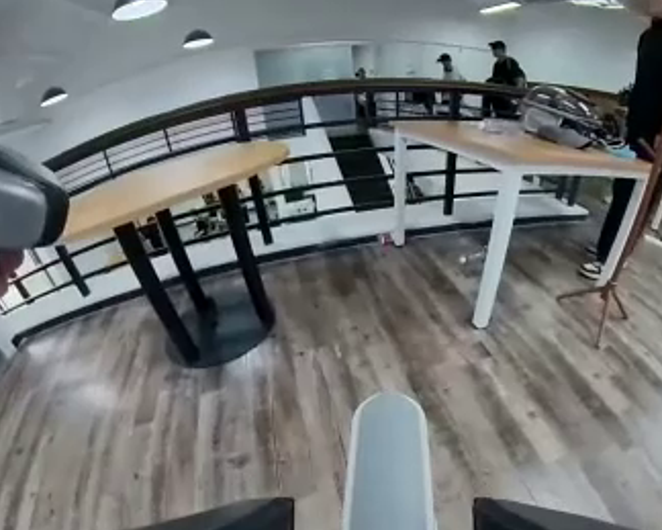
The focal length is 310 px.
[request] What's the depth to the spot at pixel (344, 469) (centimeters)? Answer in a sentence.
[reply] The distance from the camera to the spot at pixel (344, 469) is 79.9 cm.
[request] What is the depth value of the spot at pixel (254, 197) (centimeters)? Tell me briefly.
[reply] The depth of the spot at pixel (254, 197) is 192.8 cm.
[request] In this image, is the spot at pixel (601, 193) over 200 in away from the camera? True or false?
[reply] false
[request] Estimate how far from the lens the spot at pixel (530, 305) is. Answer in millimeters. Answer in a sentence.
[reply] From the lens, the spot at pixel (530, 305) is about 1354 mm away.
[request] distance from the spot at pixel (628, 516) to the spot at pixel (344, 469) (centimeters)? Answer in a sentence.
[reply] A straight line from the spot at pixel (628, 516) to the spot at pixel (344, 469) would be 92.2 cm long.
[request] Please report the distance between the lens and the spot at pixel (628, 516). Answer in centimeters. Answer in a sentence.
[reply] The spot at pixel (628, 516) lies at roughly 45.1 cm from the camera.
